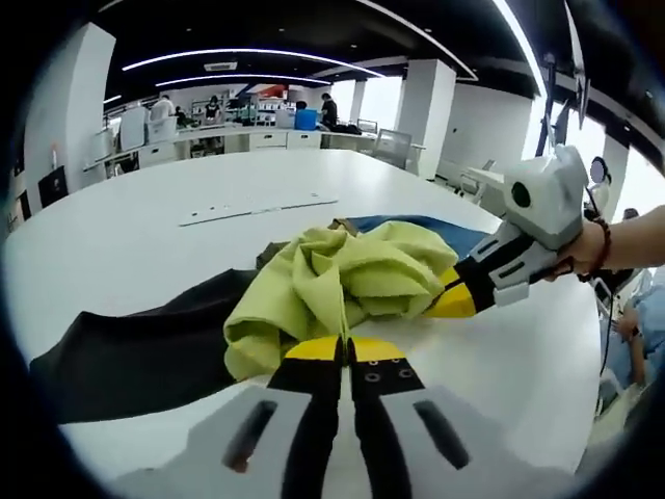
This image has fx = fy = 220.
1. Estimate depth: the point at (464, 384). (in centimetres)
13.4 cm
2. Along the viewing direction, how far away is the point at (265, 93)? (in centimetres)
487.9 cm
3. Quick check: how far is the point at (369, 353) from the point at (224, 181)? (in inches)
20.3 in
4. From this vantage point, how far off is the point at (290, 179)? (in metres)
0.505 m
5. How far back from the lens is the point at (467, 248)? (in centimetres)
32.8 cm
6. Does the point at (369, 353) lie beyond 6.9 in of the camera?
no
